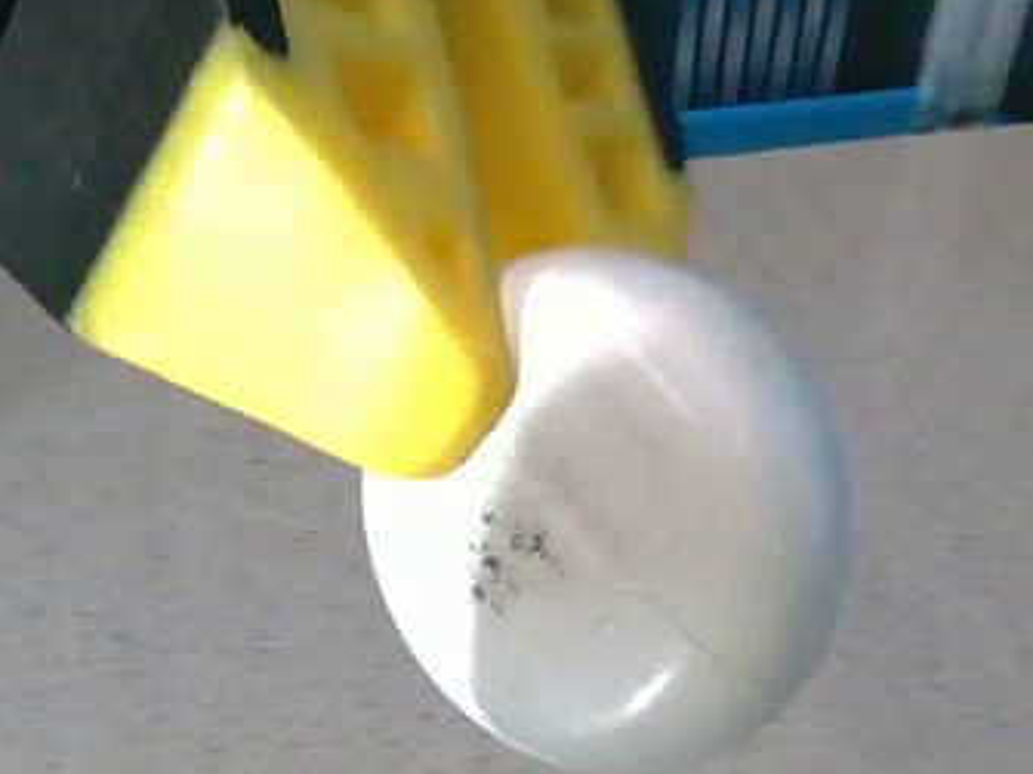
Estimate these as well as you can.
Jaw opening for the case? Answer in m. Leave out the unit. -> 0.034
